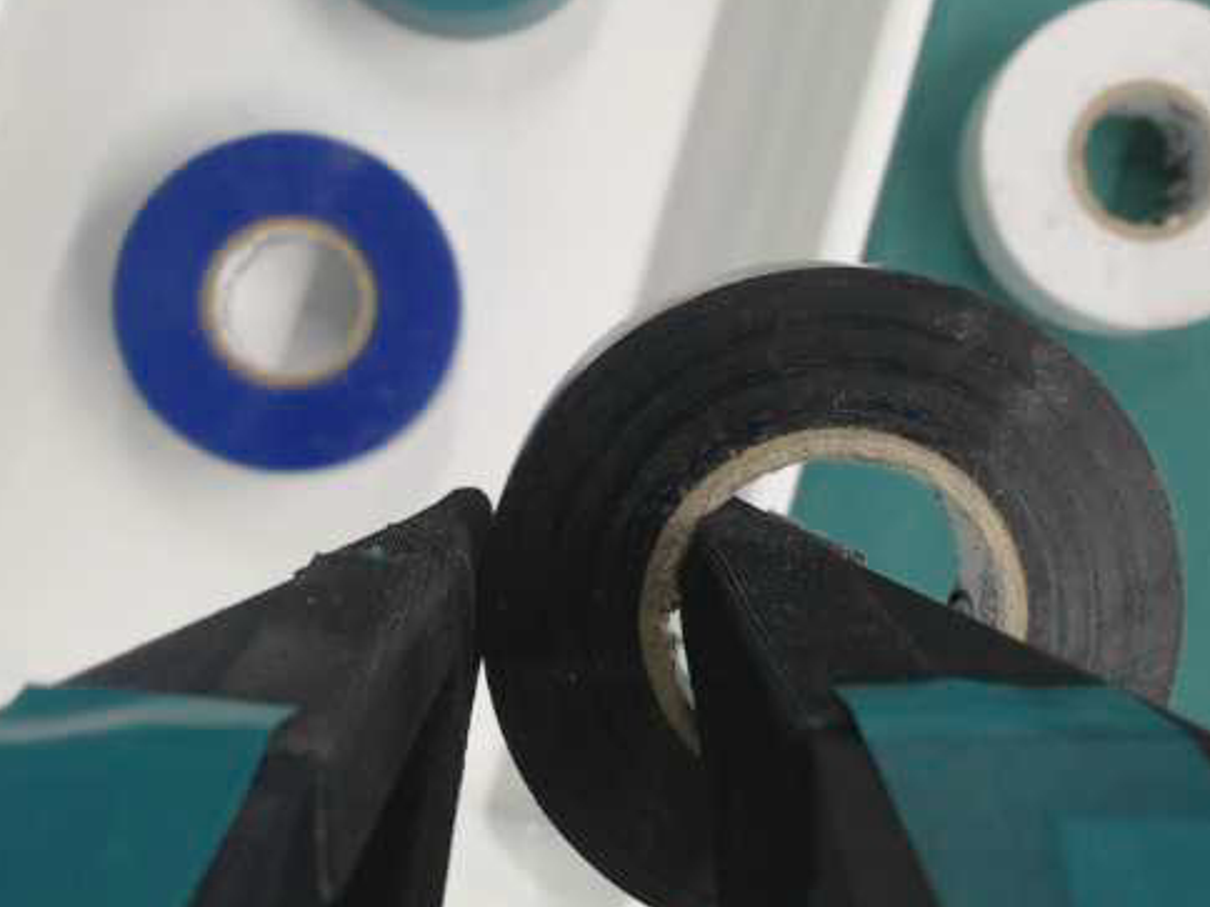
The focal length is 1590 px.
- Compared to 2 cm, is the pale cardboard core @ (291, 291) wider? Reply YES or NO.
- YES
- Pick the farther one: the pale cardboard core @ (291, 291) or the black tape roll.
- the pale cardboard core
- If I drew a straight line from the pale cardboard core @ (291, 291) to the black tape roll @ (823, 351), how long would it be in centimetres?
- approx. 22.9 cm
